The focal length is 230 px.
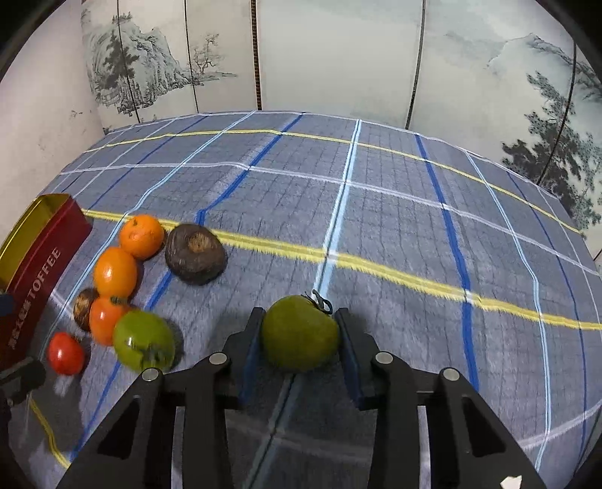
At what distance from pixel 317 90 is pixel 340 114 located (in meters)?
0.110

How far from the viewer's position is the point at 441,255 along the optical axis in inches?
6.09

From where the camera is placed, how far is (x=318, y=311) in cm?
10.0

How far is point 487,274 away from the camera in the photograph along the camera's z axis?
141 mm

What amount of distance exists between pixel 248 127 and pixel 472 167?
0.366 m

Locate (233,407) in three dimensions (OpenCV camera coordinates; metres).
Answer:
(-0.022, 0.052, 0.064)

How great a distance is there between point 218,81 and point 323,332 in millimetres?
1008

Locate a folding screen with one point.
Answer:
[339,56]

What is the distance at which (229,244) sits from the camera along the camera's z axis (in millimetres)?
162

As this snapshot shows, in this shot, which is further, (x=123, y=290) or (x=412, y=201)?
(x=412, y=201)

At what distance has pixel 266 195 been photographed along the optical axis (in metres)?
0.199

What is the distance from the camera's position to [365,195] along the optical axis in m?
0.202

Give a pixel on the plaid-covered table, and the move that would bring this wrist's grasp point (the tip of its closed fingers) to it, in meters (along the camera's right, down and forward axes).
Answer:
(414, 226), offset (0.096, -0.061, 0.046)

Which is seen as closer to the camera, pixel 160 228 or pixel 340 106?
pixel 160 228

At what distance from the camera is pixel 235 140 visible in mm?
290

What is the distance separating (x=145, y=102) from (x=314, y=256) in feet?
4.765

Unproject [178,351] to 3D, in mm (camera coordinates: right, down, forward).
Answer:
(-69, 55, 111)

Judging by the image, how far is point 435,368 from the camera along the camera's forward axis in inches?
4.02

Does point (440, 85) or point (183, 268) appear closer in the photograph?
point (183, 268)
